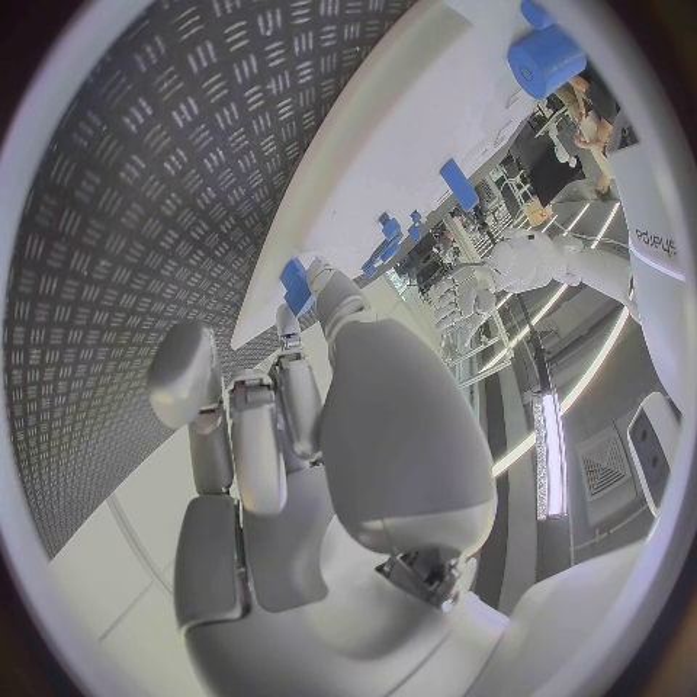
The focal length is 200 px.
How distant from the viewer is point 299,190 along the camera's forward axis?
7.6 centimetres

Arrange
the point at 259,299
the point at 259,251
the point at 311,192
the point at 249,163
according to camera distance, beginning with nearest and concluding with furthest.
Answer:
the point at 249,163 → the point at 311,192 → the point at 259,251 → the point at 259,299

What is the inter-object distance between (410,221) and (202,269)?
0.302 metres

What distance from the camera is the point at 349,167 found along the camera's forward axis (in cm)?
6.6

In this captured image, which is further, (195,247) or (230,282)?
(230,282)

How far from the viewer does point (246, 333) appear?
162 millimetres

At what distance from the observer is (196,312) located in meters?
0.095

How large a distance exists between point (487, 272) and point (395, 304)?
114.4 cm

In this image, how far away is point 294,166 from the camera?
70 mm

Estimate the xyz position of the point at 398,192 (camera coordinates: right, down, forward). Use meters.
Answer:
(0.040, -0.089, 0.121)

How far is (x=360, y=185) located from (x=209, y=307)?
3.96 inches

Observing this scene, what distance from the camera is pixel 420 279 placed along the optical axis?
1.916m

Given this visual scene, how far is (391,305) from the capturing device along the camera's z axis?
1.449 m

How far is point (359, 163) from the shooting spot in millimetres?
67

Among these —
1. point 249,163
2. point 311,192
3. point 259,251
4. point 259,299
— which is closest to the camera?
point 249,163

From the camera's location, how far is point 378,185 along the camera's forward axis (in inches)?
3.67

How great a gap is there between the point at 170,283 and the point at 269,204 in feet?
0.175

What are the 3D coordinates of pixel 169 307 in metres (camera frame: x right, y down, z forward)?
(-0.084, -0.016, 0.073)

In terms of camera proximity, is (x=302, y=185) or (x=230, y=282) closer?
(x=302, y=185)

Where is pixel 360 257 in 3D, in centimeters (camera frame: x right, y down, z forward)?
(2.5, -9.7, 25.4)

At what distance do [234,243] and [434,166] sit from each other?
0.143m

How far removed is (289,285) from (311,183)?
59 millimetres

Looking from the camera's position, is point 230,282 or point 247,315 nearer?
point 230,282
